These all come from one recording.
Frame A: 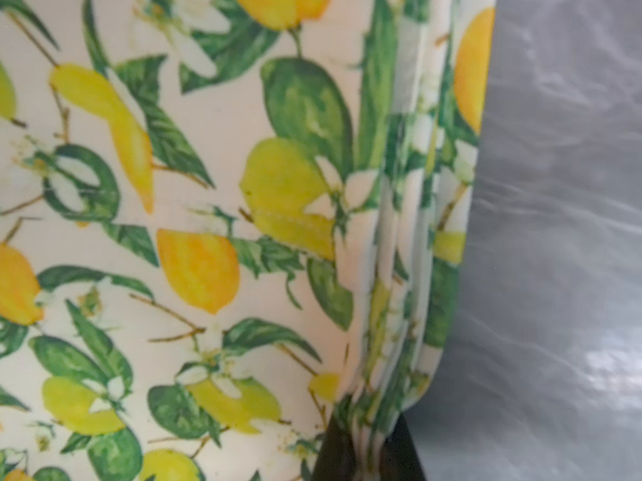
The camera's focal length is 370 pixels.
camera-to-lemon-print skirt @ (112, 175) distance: 4 in
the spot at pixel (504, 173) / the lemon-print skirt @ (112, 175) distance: 4 in
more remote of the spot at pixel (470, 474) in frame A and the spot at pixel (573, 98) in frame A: The spot at pixel (470, 474) in frame A
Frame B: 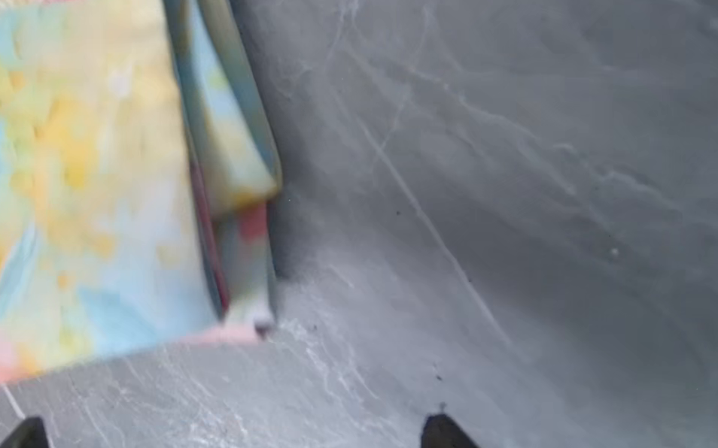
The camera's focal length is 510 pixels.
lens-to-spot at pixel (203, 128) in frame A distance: 3 in
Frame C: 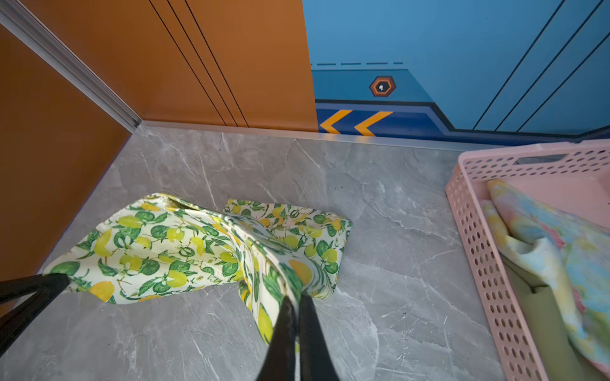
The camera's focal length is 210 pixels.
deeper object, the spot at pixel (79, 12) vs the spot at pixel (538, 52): The spot at pixel (79, 12)
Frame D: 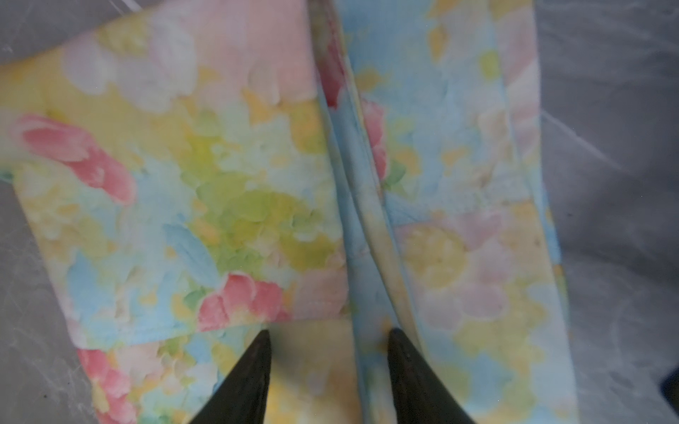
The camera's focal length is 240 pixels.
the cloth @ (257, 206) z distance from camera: 3 in
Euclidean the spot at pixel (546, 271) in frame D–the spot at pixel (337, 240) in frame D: 3 in
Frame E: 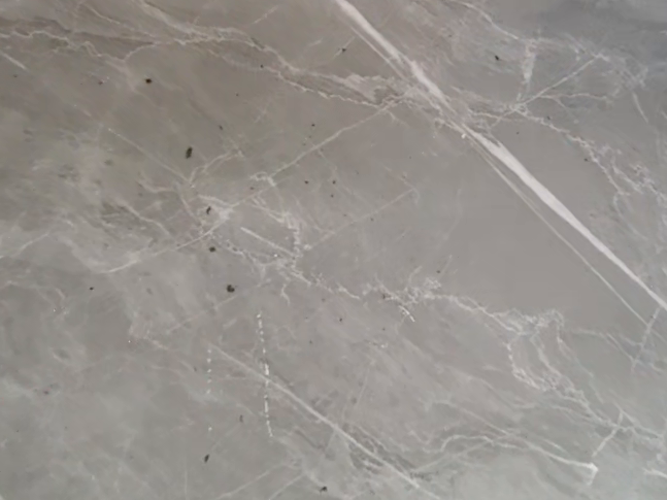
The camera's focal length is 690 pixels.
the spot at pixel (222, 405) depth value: 10 in
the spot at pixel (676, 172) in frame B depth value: 5 in
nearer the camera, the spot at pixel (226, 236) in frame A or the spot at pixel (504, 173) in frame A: The spot at pixel (504, 173) in frame A
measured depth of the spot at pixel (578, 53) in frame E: 11 in
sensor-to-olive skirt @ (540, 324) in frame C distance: 9 in
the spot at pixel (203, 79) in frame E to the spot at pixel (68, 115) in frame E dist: 2 in
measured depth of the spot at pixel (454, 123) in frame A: 3 in
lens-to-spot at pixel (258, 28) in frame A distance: 3 in
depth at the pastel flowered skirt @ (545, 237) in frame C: 9 in
